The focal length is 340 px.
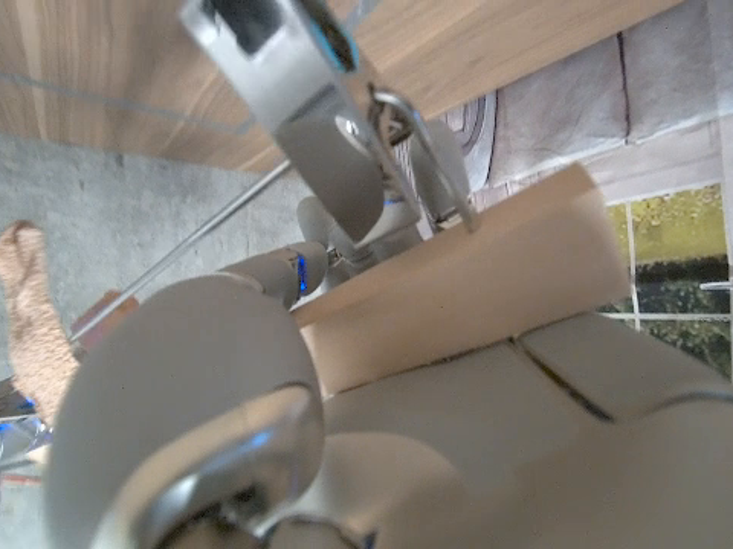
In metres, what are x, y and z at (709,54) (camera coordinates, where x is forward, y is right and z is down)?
(0.353, 0.347, -0.205)

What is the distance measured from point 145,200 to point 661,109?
84.2cm

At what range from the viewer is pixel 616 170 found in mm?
415

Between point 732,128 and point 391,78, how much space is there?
14.52 inches

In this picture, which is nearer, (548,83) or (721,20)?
(721,20)

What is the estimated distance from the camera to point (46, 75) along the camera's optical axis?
0.421 meters

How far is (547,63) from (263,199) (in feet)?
2.140

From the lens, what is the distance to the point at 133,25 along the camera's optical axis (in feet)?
1.147

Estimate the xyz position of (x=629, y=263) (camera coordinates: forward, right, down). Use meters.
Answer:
(0.406, 0.311, -0.012)

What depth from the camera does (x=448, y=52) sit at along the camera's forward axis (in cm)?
42.3

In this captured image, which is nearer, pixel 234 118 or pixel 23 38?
pixel 23 38

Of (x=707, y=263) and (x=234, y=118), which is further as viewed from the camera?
(x=234, y=118)

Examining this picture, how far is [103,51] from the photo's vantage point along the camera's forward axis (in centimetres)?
38.3

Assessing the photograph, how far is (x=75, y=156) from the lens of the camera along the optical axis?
62.9 centimetres

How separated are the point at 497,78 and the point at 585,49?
10.6 centimetres

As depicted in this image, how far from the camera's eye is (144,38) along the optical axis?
1.215 ft

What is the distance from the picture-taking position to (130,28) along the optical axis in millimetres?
354

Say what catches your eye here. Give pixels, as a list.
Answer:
- pale bar [463, 282]
